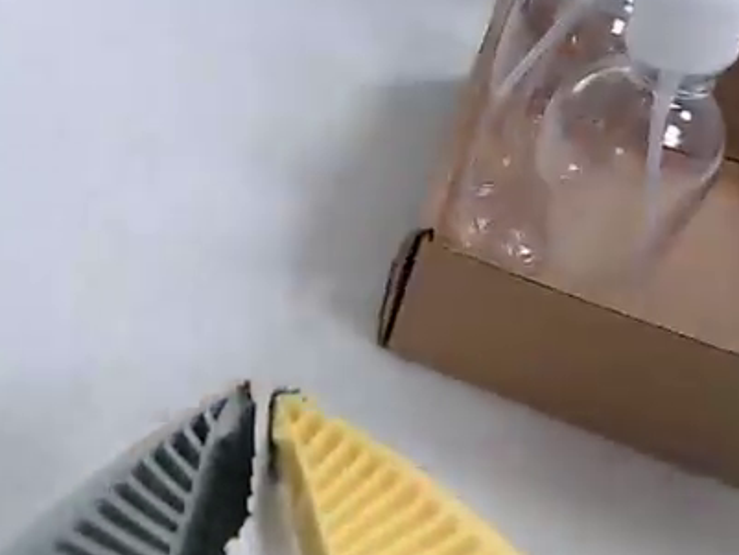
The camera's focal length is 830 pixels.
[request] In three-dimensional space, how far apart are the surface at <623, 262> and the box at <614, 358>, in meters? Answer in a sentence.
[reply] The direct distance between the surface at <623, 262> and the box at <614, 358> works out to 0.051 metres.
[request] In three-dimensional space, how far apart are the surface at <177, 528> and the surface at <253, 152>, in meters? Answer in a sentence.
[reply] The direct distance between the surface at <177, 528> and the surface at <253, 152> works out to 0.216 metres.
[request] In three-dimensional space, how far apart are the surface at <496, 345> and the surface at <590, 330>, in meters? Answer in a sentence.
[reply] The direct distance between the surface at <496, 345> and the surface at <590, 330> works out to 0.027 metres.
[request] In three-dimensional space, how far apart are the surface at <190, 281> and the surface at <258, 275>, in meters? Answer in a sentence.
[reply] The direct distance between the surface at <190, 281> and the surface at <258, 275> works out to 0.022 metres.
[request] Please report the distance between the lens and the box at <614, 358>. Answer in meters. Answer in a sentence.
[reply] The z-distance from the camera to the box at <614, 358> is 0.237 metres.
[request] Is the surface at <253, 152> farther from the camera than the surface at <190, 281>? Return a boolean.
[reply] True
[request] The surface at <623, 262> or the surface at <590, 330>, farther from camera? Answer in a sentence.
[reply] Seen from the camera, of the surface at <623, 262> and the surface at <590, 330> the further one is the surface at <623, 262>.
[request] In terms of distance from the camera, does the surface at <496, 345> exceed the surface at <177, 528>? Return a boolean.
[reply] True
